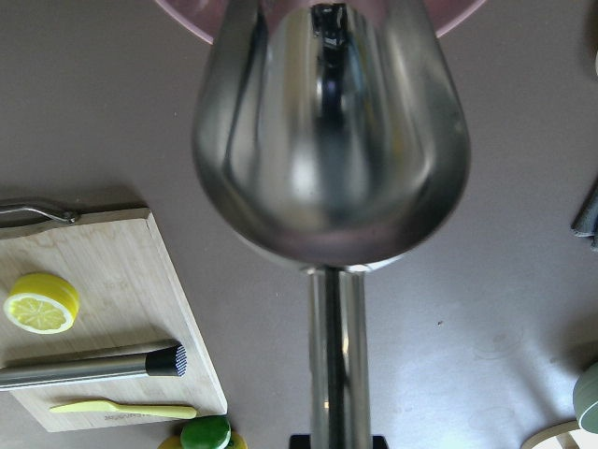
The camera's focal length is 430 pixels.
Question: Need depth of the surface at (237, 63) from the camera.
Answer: The picture puts the surface at (237, 63) at a depth of 11.5cm.

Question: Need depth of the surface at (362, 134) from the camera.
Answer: The picture puts the surface at (362, 134) at a depth of 10.6cm.

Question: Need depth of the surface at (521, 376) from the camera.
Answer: The picture puts the surface at (521, 376) at a depth of 57.7cm.

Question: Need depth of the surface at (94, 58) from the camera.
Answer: The picture puts the surface at (94, 58) at a depth of 29.3cm.

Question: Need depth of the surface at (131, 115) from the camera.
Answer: The picture puts the surface at (131, 115) at a depth of 31.9cm.

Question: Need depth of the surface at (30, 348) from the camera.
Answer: The picture puts the surface at (30, 348) at a depth of 45.6cm.

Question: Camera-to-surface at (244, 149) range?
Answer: The range from the camera to the surface at (244, 149) is 11.2cm.

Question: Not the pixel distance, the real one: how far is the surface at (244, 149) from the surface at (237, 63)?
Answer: The distance of the surface at (244, 149) from the surface at (237, 63) is about 2.4cm.

